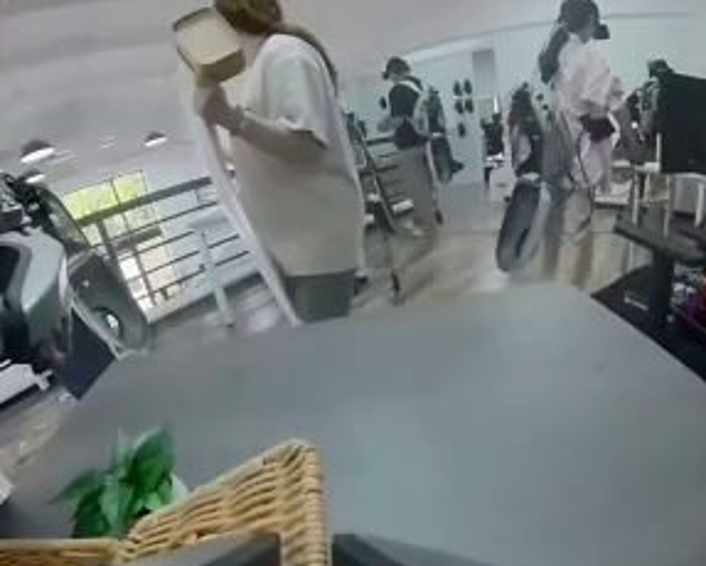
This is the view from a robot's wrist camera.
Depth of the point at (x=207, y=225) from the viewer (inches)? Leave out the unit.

90.7

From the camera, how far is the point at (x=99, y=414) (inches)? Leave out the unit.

16.3

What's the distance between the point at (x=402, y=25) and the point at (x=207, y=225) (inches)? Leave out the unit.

161.6

